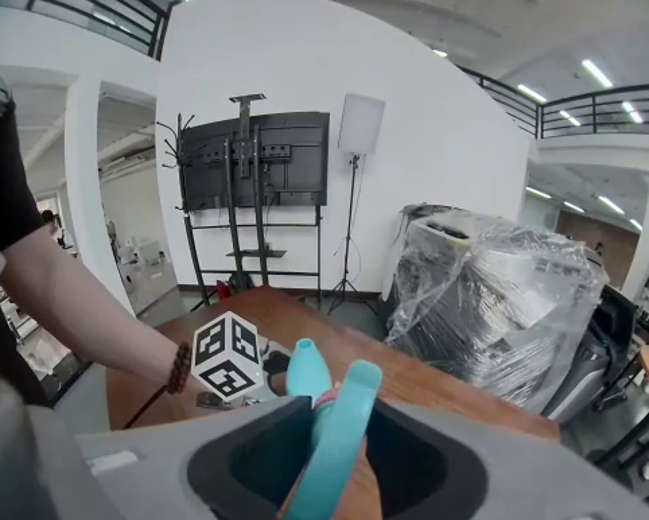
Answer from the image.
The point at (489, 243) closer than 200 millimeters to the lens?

No

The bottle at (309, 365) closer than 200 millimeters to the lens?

No

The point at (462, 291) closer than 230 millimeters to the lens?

No

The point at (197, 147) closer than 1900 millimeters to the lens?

Yes

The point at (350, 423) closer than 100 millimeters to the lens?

Yes

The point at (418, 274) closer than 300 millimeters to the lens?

No

